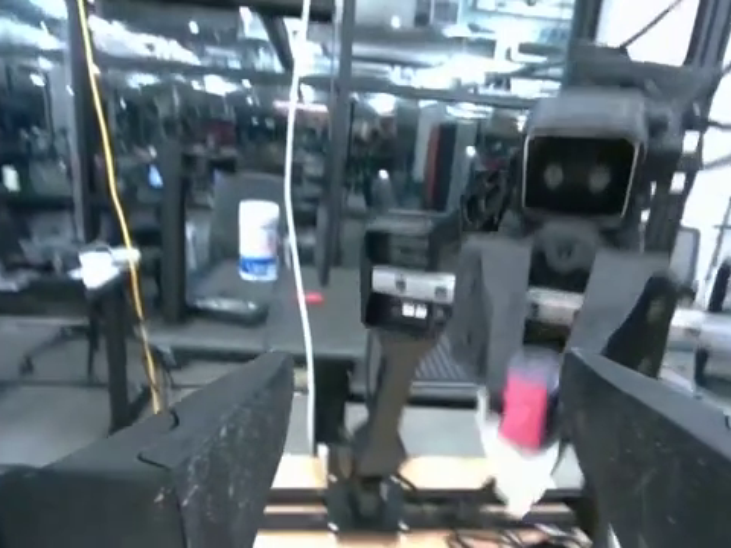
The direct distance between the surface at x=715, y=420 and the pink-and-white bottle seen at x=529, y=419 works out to 0.08 m.
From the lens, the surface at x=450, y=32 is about 3.07 m away.
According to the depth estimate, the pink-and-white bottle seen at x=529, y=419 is 0.15 m from the camera.
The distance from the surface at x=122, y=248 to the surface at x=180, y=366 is 1.56 m.
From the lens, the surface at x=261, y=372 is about 0.09 m away.
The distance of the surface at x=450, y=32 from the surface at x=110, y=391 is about 2.76 m.
